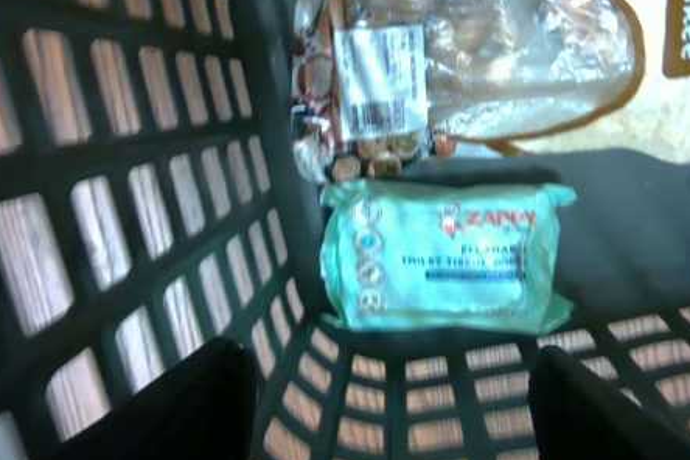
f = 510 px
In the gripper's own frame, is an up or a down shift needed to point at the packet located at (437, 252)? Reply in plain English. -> Move the gripper down.
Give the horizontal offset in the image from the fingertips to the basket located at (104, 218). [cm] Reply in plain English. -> Best guess: 6.9cm left.
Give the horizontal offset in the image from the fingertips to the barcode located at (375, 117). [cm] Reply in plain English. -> Best guess: 0.6cm left.
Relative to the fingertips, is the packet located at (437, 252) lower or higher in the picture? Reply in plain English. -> The packet located at (437, 252) is higher in the picture.
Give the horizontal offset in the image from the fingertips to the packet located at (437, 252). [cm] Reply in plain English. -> Best guess: 2.4cm right.
